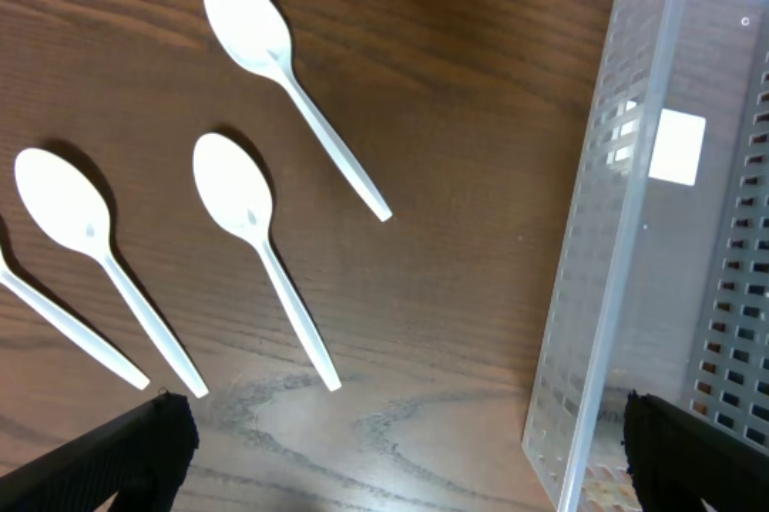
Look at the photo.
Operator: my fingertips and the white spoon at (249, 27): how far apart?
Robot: Estimated at 0.251 metres.
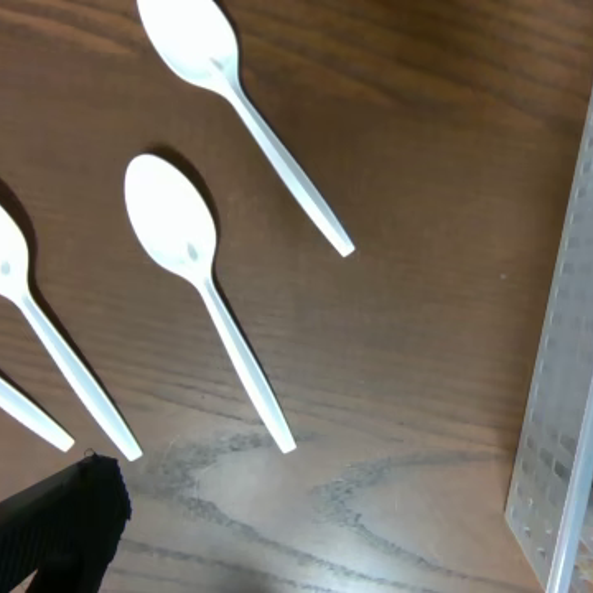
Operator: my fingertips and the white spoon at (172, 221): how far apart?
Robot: Estimated at 0.212 metres.
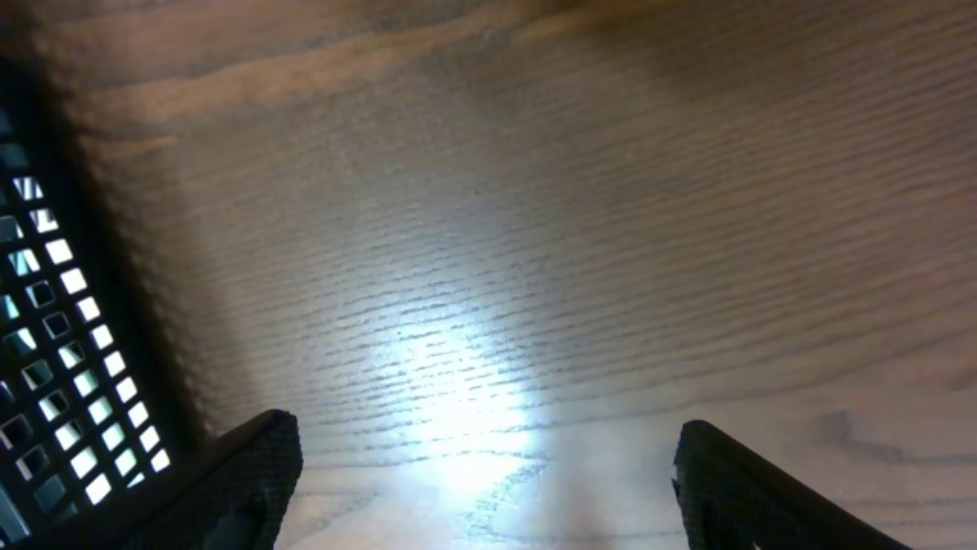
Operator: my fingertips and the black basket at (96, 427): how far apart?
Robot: Estimated at 0.174 metres.
